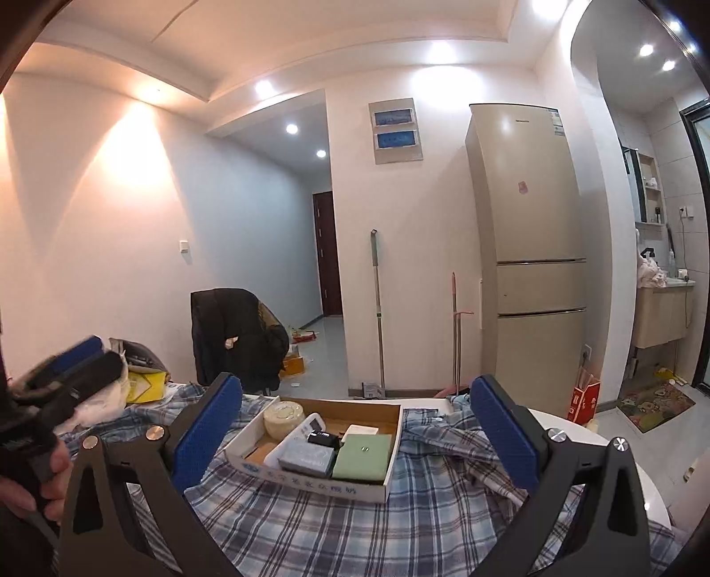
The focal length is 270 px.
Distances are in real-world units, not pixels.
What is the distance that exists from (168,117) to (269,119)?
98.3 cm

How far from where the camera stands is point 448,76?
4.651 ft

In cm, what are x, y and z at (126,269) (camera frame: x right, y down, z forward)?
(-152.5, -18.3, 135.2)

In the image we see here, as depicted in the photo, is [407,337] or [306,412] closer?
[306,412]

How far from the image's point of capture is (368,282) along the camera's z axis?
1.81m

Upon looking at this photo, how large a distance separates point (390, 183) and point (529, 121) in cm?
98.6

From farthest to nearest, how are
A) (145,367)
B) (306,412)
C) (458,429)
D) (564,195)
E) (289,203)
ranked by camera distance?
(289,203) → (564,195) → (145,367) → (306,412) → (458,429)

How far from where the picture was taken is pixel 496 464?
0.830 feet

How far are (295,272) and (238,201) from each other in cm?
148.8

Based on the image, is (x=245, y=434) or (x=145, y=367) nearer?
(x=245, y=434)

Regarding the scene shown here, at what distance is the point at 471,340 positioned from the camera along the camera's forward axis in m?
1.65

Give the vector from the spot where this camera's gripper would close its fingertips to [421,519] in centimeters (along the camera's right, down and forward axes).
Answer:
(7.8, 22.2, 10.2)

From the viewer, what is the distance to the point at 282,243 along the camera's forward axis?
3.58 metres

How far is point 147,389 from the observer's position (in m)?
0.50

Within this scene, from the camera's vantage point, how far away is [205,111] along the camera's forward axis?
1729 mm

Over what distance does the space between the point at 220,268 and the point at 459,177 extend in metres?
2.17

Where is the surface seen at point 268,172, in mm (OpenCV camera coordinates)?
(-1122, -1637, 3219)

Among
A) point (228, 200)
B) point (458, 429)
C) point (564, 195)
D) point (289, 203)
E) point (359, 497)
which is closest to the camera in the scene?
point (359, 497)

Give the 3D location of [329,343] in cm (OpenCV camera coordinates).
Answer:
(-29.2, 57.9, 331.0)

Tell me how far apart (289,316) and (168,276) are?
6.781ft

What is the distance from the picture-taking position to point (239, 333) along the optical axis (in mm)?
1552

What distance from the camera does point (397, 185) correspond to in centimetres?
167.3

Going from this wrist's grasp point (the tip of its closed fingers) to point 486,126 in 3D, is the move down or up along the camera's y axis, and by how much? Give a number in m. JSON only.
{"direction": "up", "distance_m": 0.866}

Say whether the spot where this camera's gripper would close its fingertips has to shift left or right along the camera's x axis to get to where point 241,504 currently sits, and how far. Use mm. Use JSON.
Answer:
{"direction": "left", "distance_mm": 148}

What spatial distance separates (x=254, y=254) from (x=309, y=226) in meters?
1.71

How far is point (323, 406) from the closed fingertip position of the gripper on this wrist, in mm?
379
